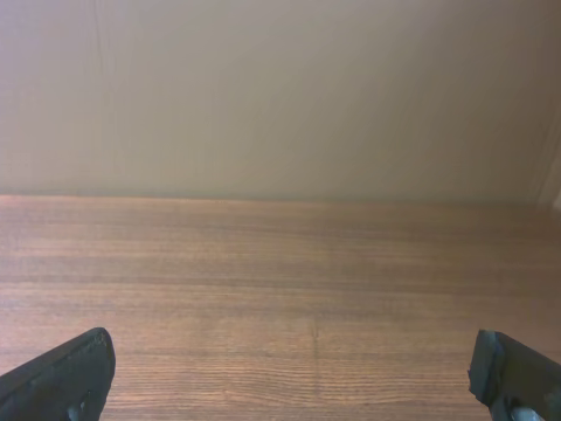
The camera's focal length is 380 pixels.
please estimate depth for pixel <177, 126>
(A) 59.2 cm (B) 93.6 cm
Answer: (A) 59.2 cm
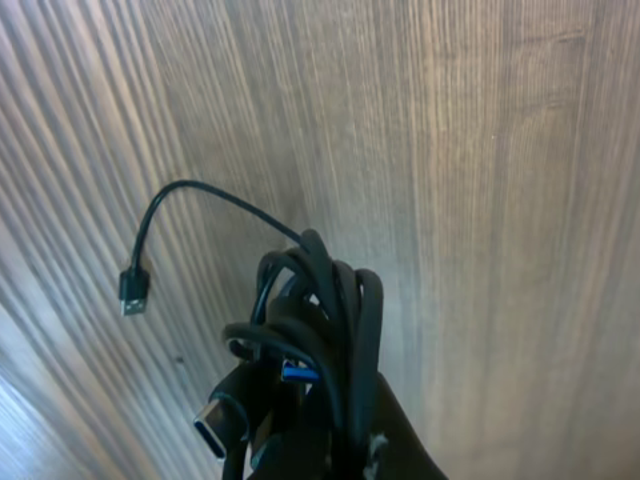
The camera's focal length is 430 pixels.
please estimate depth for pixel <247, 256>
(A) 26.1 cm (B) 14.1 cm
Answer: (A) 26.1 cm
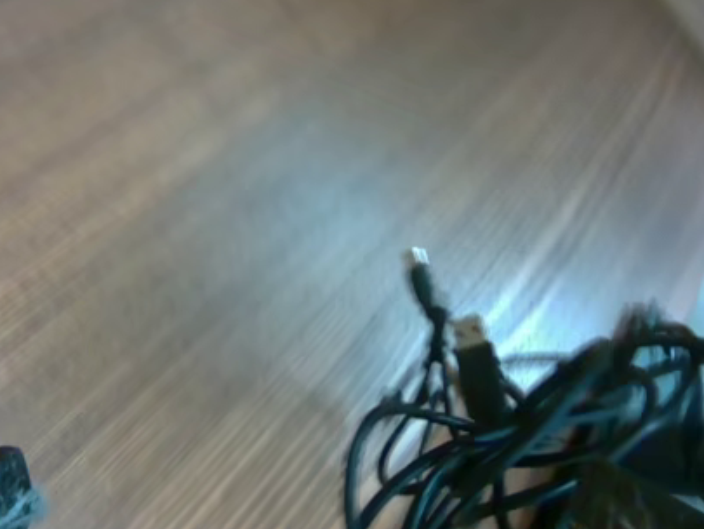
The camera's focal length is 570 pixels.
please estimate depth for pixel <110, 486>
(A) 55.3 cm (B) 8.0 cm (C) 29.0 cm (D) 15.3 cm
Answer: (C) 29.0 cm
